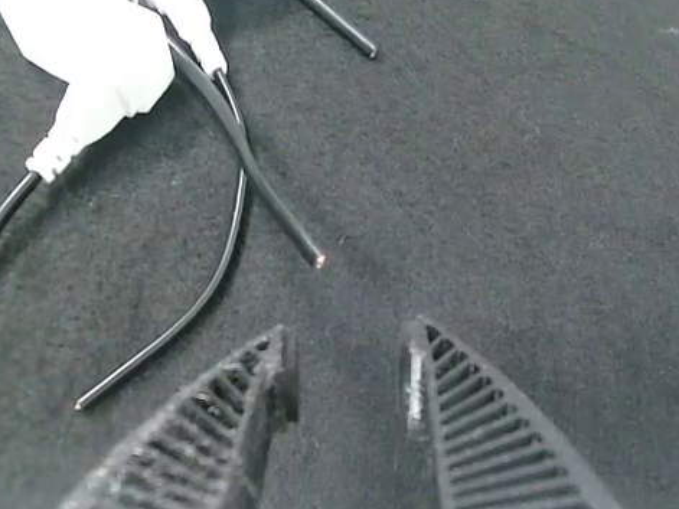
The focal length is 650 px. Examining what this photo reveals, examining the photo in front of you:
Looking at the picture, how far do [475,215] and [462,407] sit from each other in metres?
0.12

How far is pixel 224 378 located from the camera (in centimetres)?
11.4

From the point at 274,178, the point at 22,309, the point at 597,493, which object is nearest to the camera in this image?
the point at 597,493

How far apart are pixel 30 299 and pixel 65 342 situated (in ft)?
0.05

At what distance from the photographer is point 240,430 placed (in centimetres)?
10.1

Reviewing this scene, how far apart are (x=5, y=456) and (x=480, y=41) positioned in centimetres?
20.9

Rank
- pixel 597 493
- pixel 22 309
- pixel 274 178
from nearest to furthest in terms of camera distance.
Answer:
pixel 597 493, pixel 22 309, pixel 274 178

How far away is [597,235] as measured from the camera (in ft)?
0.72

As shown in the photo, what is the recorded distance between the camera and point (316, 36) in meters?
0.24

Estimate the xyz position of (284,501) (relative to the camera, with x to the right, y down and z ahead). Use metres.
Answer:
(-0.014, 0.064, 0.169)

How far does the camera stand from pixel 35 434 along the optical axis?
0.17 metres

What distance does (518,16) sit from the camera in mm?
260

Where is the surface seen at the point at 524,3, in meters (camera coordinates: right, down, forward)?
(0.074, -0.100, 0.263)

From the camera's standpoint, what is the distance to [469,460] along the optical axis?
97mm

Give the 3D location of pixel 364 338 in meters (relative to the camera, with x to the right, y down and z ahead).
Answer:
(0.007, 0.025, 0.192)

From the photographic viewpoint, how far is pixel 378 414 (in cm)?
18.2

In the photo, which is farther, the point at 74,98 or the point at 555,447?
the point at 74,98

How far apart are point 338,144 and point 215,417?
134mm

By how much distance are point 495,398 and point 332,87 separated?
0.15 meters

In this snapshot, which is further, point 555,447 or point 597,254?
point 597,254

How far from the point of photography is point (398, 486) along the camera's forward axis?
0.17m

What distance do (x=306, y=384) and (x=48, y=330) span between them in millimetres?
72

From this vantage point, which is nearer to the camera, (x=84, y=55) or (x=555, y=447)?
(x=555, y=447)
